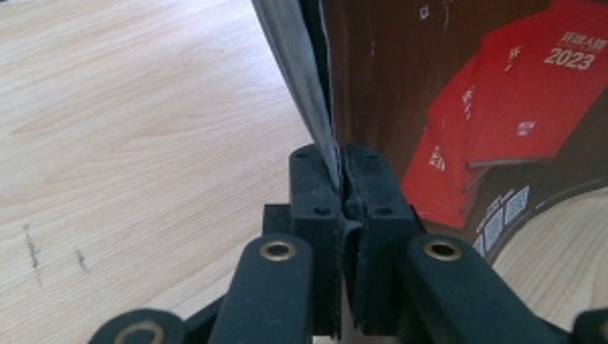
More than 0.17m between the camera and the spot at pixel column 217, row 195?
yes
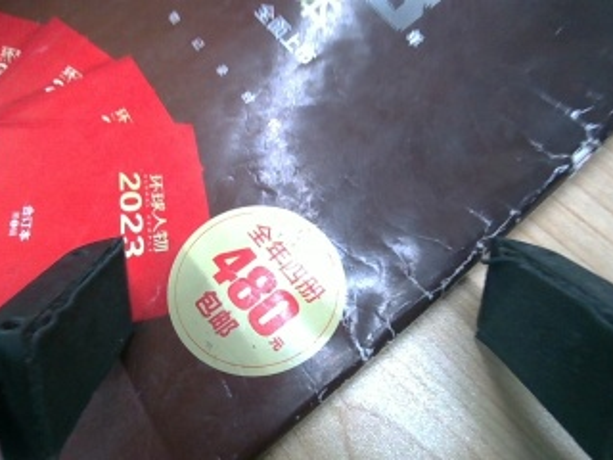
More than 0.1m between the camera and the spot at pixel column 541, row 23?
yes
